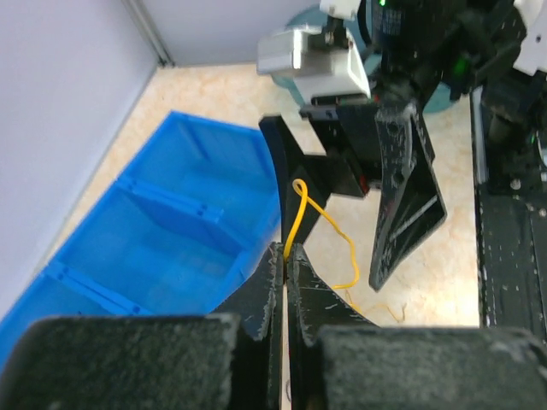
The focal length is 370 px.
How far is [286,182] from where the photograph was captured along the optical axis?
0.305 m

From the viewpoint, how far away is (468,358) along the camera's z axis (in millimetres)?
31

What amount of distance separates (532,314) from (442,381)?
0.511 m

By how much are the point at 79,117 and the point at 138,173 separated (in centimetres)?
28.3

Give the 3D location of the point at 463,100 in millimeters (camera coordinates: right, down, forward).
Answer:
(334, -184, 633)

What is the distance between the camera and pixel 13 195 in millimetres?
654

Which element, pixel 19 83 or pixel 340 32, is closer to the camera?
pixel 340 32

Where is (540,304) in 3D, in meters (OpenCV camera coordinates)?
(0.324, 0.121, 0.432)

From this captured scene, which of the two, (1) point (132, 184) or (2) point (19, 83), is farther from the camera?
(2) point (19, 83)

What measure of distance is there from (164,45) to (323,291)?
100.7 cm

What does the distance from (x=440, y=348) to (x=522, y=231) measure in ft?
1.825

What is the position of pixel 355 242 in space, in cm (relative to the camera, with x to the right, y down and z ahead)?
(12.2, 5.5, 54.1)

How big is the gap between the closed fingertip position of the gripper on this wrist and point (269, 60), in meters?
0.143

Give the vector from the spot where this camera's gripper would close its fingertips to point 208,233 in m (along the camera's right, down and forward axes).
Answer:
(-0.098, 0.022, 0.387)

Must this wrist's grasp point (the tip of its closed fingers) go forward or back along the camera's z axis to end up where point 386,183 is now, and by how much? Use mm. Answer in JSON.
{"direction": "forward", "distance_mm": 92}

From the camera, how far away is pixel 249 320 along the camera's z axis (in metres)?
0.076

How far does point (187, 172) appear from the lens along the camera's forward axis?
691 mm

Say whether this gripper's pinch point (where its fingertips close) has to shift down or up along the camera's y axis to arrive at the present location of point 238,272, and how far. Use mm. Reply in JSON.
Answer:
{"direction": "down", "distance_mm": 73}

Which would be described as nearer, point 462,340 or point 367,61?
point 462,340

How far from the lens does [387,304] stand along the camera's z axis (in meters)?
0.481

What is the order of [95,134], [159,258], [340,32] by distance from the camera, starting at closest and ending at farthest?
1. [340,32]
2. [159,258]
3. [95,134]

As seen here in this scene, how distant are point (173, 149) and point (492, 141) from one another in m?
0.515

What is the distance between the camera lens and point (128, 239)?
0.610 meters

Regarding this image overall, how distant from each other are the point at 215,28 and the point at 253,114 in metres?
0.283

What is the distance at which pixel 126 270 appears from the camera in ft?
1.985

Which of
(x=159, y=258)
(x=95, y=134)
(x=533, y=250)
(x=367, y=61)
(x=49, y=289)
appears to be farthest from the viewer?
(x=95, y=134)

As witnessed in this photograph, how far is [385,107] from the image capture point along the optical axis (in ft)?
0.754
